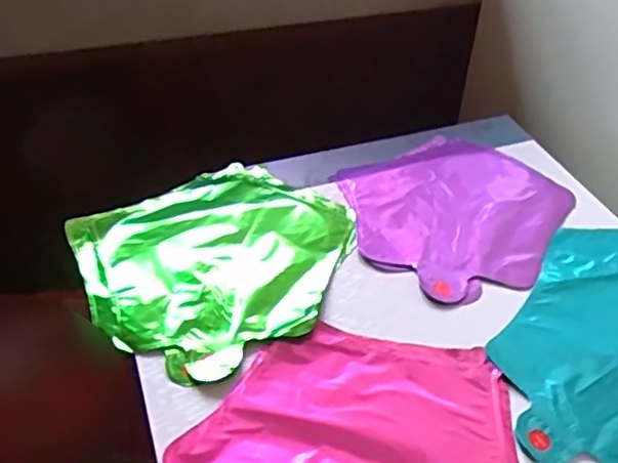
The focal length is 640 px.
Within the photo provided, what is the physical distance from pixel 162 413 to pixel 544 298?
0.340m

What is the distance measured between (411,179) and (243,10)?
676mm

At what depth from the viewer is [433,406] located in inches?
19.02

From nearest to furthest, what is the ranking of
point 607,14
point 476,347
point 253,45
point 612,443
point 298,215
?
point 612,443 → point 476,347 → point 298,215 → point 253,45 → point 607,14

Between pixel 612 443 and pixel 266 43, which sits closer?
pixel 612 443

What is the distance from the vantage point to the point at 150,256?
588mm

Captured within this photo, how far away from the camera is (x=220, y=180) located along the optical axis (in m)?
0.703

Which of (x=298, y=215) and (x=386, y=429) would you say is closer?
(x=386, y=429)

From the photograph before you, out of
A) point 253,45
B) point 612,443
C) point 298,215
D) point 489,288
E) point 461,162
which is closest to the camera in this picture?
point 612,443

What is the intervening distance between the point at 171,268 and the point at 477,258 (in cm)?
28.2

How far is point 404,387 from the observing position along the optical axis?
19.51 inches

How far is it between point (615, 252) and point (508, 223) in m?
0.102

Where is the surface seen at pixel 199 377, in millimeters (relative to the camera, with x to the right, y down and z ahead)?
(-85, 113, 495)

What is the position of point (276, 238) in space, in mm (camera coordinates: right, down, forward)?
(-31, 6, 603)

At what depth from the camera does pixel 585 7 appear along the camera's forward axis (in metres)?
1.227

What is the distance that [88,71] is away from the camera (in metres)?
0.967

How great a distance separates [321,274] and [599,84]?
42.39 inches

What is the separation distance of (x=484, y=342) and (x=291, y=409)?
17.0 centimetres

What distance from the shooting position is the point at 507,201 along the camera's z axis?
2.198ft

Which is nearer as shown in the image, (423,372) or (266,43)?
(423,372)

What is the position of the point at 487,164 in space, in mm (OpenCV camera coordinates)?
(205, -77, 736)

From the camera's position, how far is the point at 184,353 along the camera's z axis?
0.511 meters

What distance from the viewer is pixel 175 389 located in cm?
49.1
